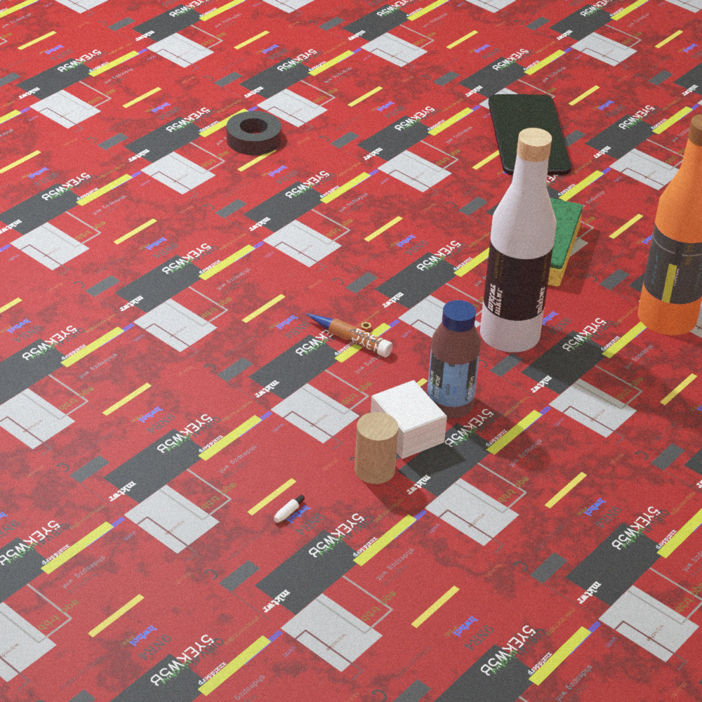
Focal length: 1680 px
The distance between the lens and the cylinder at pixel <375, 447> is 1.5 metres.
Relative to the block at pixel <412, 418>, the point at <574, 241> is further back by 0.3 metres.
Looking through the camera, the phone at pixel <523, 116> is about 2.0 metres away.
From the lens, the point at <51, 306> is about 1.7 metres away.
